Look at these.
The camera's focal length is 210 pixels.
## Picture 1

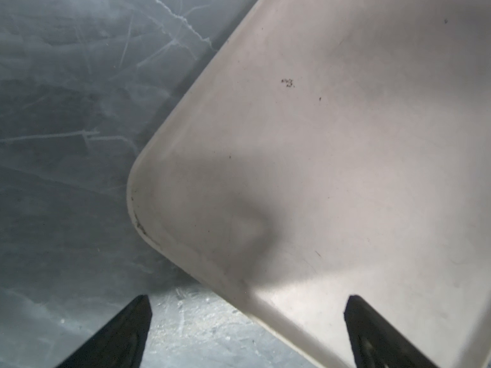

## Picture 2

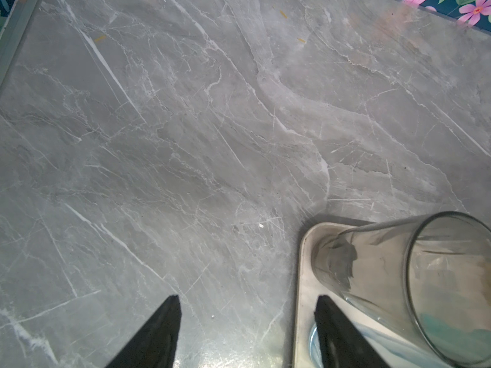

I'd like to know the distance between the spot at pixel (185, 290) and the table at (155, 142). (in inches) They're about 6.2 inches apart.
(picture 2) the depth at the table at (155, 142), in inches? It's 10.0 inches away.
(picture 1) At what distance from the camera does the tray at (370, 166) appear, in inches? I'd say 5.7 inches.
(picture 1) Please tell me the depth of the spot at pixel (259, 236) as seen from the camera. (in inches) 5.3 inches or so.
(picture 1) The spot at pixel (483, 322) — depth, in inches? Around 6.2 inches.
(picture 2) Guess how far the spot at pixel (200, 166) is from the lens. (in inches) The camera is 10.1 inches from the spot at pixel (200, 166).
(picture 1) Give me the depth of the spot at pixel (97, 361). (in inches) 2.5 inches.
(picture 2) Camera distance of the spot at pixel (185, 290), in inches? 8.9 inches or so.
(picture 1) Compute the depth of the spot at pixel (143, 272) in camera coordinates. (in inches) Depth: 5.0 inches.
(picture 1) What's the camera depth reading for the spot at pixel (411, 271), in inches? I'd say 5.8 inches.
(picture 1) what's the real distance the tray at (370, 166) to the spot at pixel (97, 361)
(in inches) Around 6.4 inches.
